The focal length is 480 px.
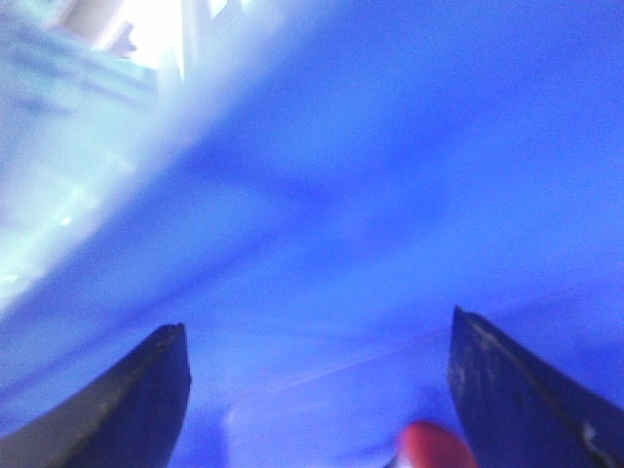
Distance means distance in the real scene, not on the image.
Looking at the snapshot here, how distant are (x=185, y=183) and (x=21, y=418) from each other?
0.177m

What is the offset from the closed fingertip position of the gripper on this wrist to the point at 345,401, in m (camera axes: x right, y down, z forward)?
(0.015, 0.057, 0.125)

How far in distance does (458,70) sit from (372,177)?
0.098 ft

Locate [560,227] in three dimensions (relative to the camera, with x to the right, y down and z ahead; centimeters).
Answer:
(7.0, 0.1, 13.4)

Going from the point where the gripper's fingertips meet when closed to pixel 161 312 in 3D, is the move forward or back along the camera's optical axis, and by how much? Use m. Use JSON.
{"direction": "forward", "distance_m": 0.039}

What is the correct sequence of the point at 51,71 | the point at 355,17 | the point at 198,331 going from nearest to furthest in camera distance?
1. the point at 355,17
2. the point at 198,331
3. the point at 51,71

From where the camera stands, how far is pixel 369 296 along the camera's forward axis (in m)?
0.166

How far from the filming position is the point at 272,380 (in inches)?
10.39

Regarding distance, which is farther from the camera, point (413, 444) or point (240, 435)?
point (240, 435)

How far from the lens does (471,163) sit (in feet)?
0.326

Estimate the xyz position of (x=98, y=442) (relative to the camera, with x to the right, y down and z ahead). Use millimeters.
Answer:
(-31, 33, 72)

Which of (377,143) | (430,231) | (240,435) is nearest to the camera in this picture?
(377,143)

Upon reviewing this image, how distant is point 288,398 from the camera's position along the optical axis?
26.6 centimetres

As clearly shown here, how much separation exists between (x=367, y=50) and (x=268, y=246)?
6.2 centimetres

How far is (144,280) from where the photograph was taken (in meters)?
0.132

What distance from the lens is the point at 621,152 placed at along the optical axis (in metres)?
0.103

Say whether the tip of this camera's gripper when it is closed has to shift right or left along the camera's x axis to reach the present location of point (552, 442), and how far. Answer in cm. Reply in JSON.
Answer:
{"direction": "right", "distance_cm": 3.3}

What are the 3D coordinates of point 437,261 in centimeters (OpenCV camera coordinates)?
(3.9, 1.2, 14.5)

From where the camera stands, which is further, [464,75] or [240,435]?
[240,435]

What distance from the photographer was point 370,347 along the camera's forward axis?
230 mm

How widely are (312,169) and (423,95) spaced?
0.026m

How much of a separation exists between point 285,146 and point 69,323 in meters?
0.108

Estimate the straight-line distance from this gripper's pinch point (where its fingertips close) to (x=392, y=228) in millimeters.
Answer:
36

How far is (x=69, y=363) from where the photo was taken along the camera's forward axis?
192 mm

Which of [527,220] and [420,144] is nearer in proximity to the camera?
[420,144]

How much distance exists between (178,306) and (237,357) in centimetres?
7.0

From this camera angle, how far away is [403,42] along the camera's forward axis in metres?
0.071
